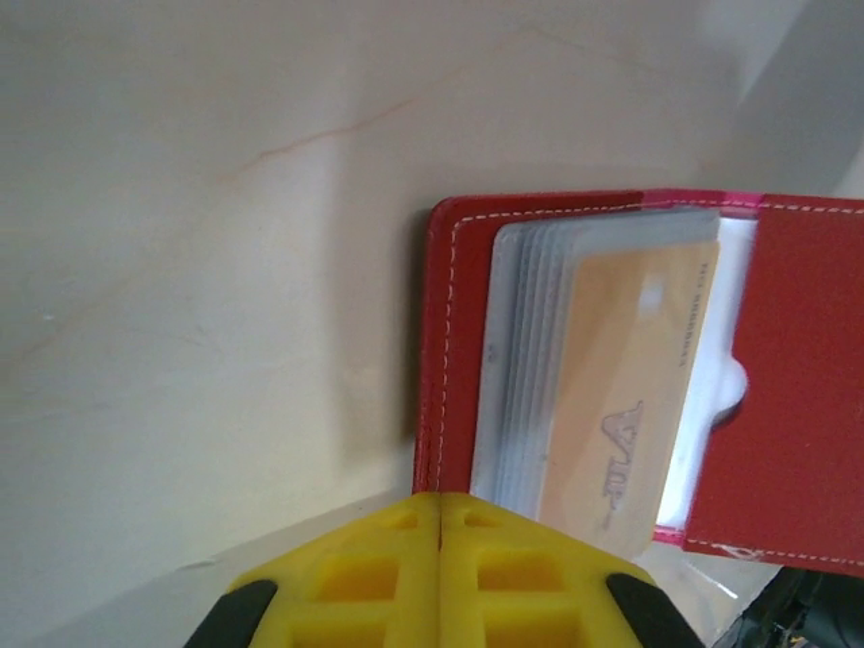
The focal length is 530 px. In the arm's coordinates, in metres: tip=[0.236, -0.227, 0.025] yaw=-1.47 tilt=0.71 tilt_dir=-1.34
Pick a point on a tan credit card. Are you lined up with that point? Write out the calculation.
Tan credit card: at (628, 392)
Going straight down, the gripper lands at: (413, 498)
Gap right in the picture ≈ 0.040 m
Gap up in the picture ≈ 0.016 m
Picture right, in the arm's axes = (cos(yaw), sin(yaw)) = (cos(-1.47), sin(-1.47)) = (0.101, -0.995)
Picture up, in the arm's axes = (-sin(yaw), cos(yaw)) = (0.995, 0.101)
Move = gap right * picture right + gap up * picture up = 0.040 * (0.101, -0.995) + 0.016 * (0.995, 0.101) = (0.020, -0.038) m
New position = tip + move = (0.236, -0.227) + (0.020, -0.038) = (0.256, -0.265) m
Distance to move = sqrt(0.020^2 + (-0.038)^2) = 0.043 m
Lined up (within 0.02 m)? 0.043 >= 0.02, so no
